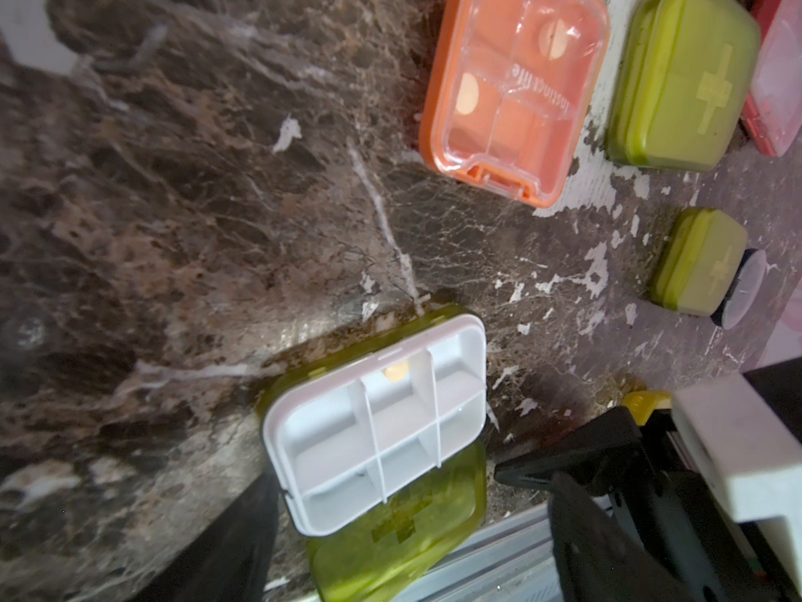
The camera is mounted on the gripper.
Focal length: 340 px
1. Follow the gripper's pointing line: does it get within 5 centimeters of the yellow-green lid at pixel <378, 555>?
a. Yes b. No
b.
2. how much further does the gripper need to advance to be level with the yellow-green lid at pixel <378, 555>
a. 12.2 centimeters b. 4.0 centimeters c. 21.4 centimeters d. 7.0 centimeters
b.
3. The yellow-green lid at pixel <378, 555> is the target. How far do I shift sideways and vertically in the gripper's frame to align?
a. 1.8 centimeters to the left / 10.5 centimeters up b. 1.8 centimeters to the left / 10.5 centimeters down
b.
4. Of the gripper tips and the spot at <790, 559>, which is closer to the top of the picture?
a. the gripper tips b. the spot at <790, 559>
a.
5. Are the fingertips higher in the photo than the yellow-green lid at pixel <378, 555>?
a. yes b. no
a.
